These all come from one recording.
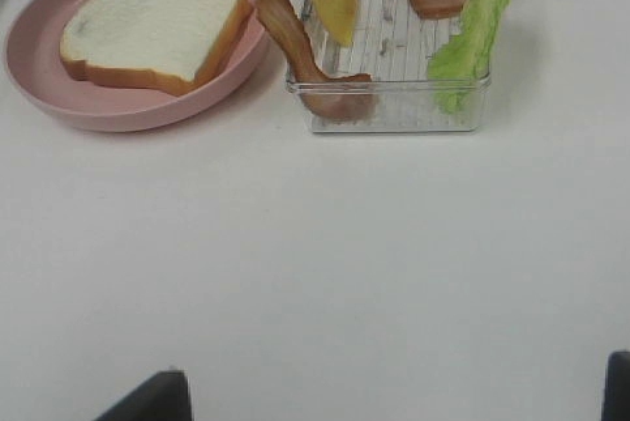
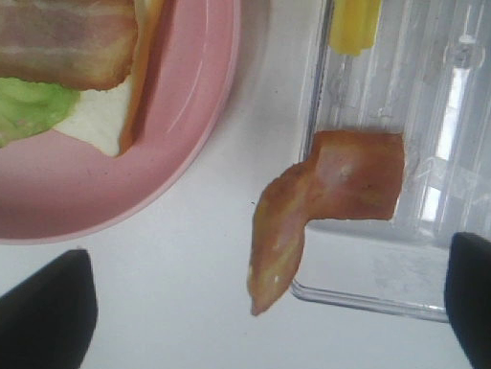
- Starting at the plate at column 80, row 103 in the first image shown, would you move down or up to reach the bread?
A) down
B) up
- B)
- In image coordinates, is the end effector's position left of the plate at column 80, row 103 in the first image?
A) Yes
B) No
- B)
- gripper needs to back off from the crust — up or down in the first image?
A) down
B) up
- A)
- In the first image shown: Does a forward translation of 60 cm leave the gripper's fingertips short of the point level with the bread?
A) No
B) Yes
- A)
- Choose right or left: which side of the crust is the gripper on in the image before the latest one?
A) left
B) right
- B)
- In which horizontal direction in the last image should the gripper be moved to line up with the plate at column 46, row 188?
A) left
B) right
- A)
